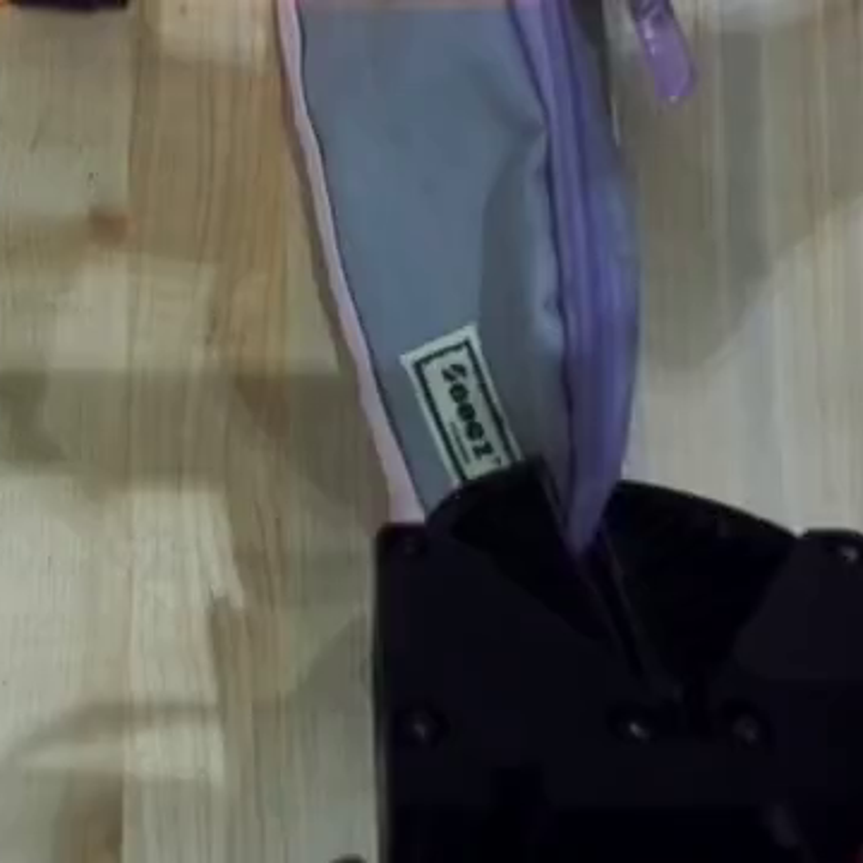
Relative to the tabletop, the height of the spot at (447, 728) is 17 cm.
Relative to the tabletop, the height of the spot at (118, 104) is 0 cm.
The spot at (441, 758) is 17 cm above the tabletop.
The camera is 26 cm above the tabletop.
